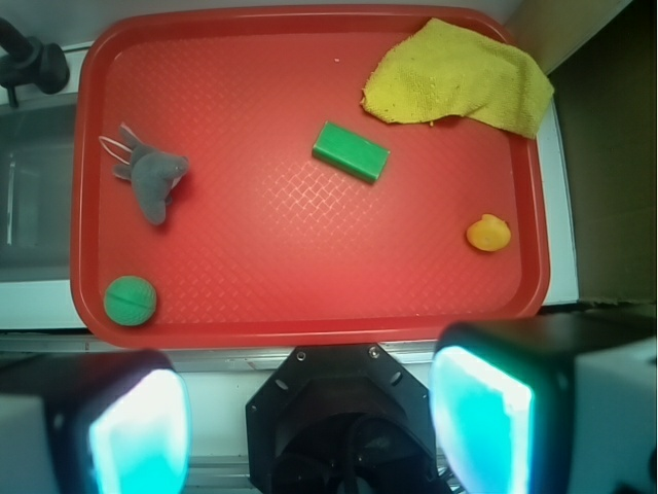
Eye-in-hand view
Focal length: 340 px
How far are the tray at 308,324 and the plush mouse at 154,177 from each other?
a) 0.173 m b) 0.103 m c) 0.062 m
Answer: a
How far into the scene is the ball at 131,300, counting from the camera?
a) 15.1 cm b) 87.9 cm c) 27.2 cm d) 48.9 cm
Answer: c
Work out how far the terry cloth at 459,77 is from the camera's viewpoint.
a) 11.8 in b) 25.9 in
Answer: a
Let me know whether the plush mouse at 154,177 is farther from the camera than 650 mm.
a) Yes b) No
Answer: b
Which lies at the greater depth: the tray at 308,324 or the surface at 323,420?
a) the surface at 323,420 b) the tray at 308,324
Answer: b
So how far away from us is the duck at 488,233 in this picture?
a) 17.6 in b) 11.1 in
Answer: b
